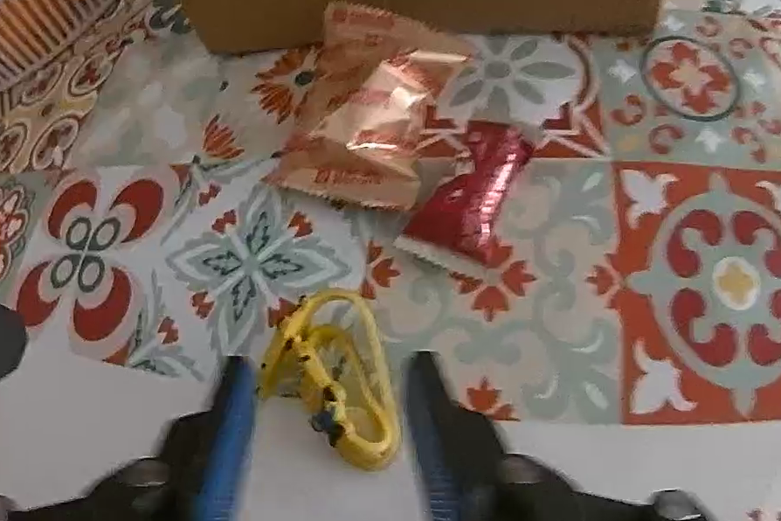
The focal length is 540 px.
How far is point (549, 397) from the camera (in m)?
0.154
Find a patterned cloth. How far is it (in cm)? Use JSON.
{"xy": [763, 214], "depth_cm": 15.5}
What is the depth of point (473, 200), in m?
0.174
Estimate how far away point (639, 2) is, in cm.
19.0
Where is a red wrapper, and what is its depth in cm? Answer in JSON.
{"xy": [452, 230], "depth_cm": 17.6}
